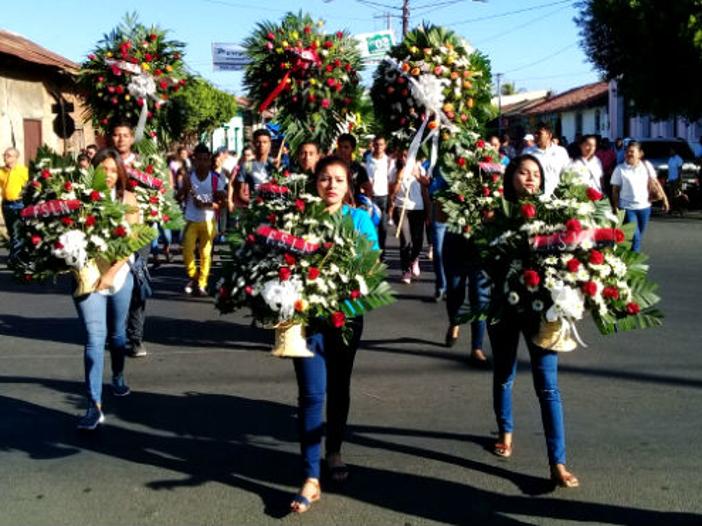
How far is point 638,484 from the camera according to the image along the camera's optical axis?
493 cm

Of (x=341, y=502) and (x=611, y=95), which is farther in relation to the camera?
(x=611, y=95)

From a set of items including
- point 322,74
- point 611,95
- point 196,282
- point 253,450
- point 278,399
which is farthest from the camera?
point 611,95

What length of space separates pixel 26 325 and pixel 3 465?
4719 mm

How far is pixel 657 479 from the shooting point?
4997 millimetres

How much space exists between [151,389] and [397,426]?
6.94 feet

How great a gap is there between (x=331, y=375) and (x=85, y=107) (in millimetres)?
6018

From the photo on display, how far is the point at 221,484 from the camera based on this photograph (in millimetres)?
5049

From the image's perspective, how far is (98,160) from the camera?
6416 millimetres

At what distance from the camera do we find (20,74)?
1036 inches

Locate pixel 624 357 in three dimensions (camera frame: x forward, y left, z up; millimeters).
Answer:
(7961, -2346, -814)

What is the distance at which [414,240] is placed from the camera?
1232 cm

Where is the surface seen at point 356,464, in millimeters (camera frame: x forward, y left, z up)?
(5364, -33, -1168)

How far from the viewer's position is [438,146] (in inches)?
328

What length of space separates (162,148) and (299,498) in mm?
6374

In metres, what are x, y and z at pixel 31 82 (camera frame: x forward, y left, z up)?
(27.07, 9.39, 5.30)

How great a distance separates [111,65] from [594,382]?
225 inches

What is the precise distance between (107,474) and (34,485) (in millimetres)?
394

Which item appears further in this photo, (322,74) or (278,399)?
(322,74)

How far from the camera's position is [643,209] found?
1229cm

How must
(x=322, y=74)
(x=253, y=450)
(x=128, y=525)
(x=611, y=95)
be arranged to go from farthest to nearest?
(x=611, y=95)
(x=322, y=74)
(x=253, y=450)
(x=128, y=525)

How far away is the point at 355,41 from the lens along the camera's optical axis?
9541mm

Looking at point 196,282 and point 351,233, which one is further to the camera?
point 196,282
